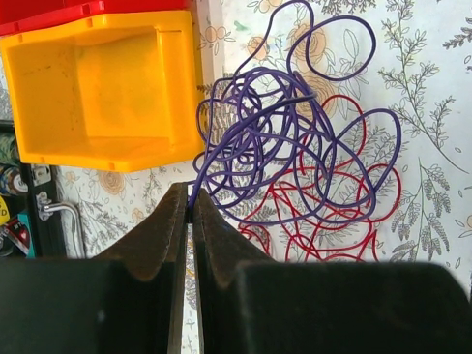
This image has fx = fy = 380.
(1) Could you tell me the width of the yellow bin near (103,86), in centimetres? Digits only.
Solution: 11.7
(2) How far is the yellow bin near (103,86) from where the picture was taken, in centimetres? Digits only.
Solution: 39.6
